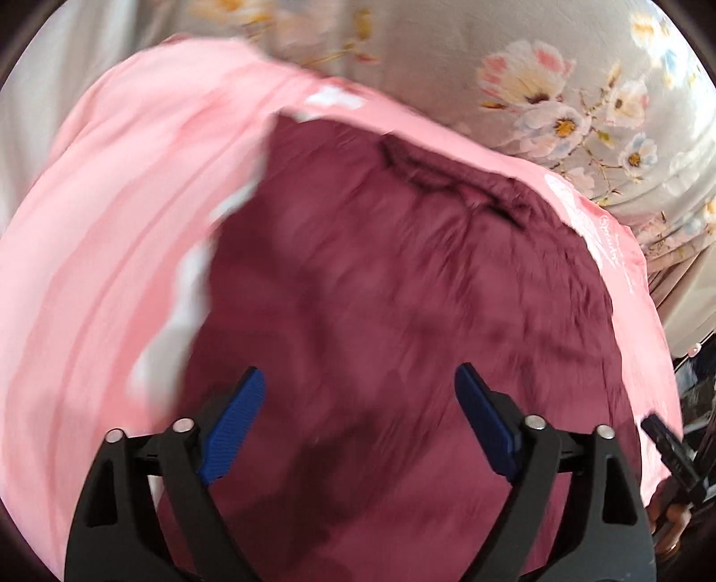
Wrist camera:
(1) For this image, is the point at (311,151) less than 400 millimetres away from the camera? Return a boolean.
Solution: True
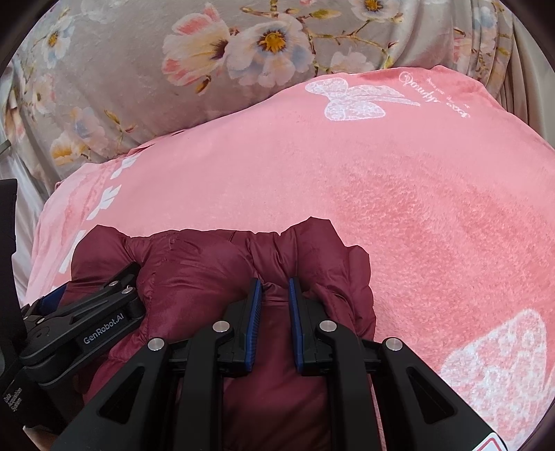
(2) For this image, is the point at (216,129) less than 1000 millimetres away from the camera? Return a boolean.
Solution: True
